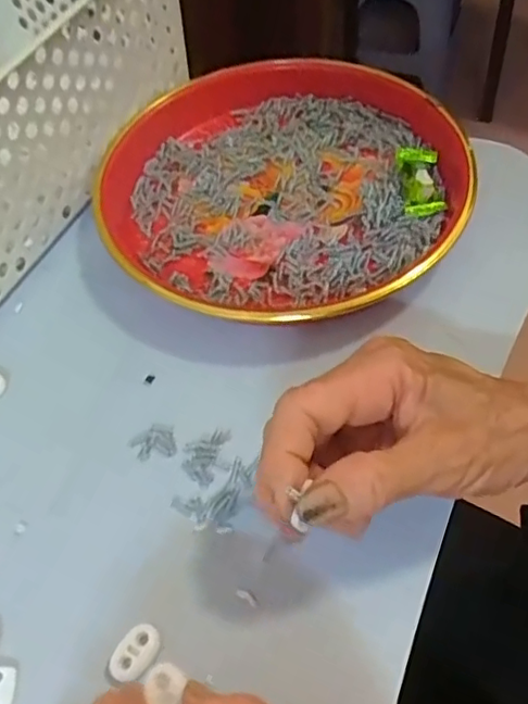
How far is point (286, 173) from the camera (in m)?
0.376
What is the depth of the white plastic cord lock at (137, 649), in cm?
25.7
